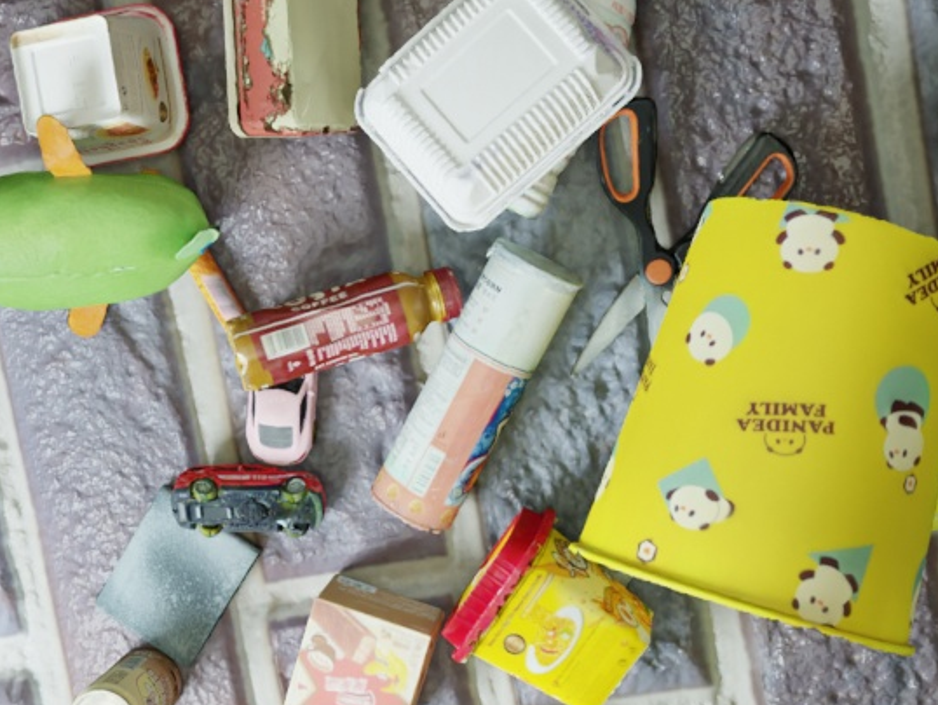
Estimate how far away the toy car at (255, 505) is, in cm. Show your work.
Opposite edges: (168, 498), (324, 501)
True size across the view ≈ 12.2 cm
Size in the image = √((324 − 168)² + (501 − 498)²) = 156 px
Focal length ≈ 1600 px
Depth = focal length × true size / size in the image = 1600 × 12.2 / 156 = 125.1 cm
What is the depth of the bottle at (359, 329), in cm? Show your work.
Opposite edges: (235, 360), (462, 290)
True size across the view ≈ 17.8 cm
Size in the image = √((462 − 235)² + (360 − 290)²) = 238 px
Depth = focal length × true size / size in the image = 1600 × 17.8 / 238 = 119.7 cm
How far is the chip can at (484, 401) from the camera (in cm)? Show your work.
Opposite edges: (541, 255), (404, 522)
True size across the view ≈ 22.2 cm
Size in the image = √((541 − 404)² + (522 − 255)²) = 300 px
Depth = focal length × true size / size in the image = 1600 × 22.2 / 300 = 118.4 cm
